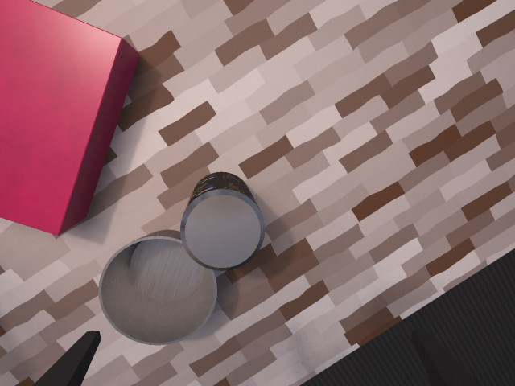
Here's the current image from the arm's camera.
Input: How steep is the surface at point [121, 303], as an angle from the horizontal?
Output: 79 deg
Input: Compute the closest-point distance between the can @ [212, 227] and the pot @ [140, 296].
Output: 0.006 m
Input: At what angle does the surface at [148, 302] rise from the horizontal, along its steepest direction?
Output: 78 deg
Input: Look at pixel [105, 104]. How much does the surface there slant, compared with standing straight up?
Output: 1 deg
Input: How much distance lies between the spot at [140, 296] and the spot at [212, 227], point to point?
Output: 0.169 m
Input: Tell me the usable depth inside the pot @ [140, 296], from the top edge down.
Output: 0.061 m
